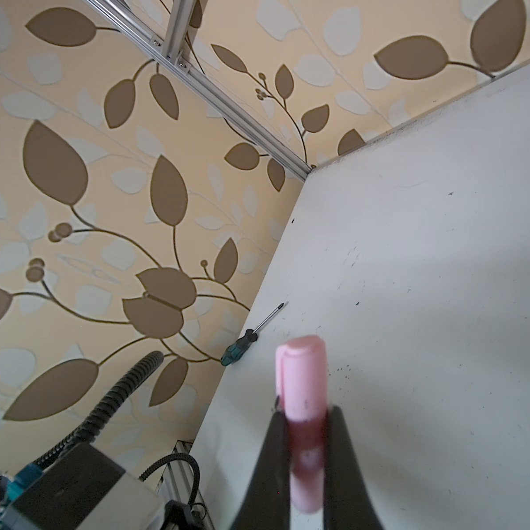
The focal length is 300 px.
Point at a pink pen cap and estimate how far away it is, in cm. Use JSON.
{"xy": [301, 356], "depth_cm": 8.1}
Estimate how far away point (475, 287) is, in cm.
31.1
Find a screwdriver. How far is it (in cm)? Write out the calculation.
Position in the image: (239, 346)
Endpoints: (222, 364), (284, 302)
Apparent span = √((284 - 222)² + (364 - 302)²) = 88 px
True span ≈ 19.3 cm
Distance = focal length · true span / apparent span = 300 · 19.3 / 88 = 65.8 cm
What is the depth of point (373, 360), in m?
0.369
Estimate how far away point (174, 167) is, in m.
0.708
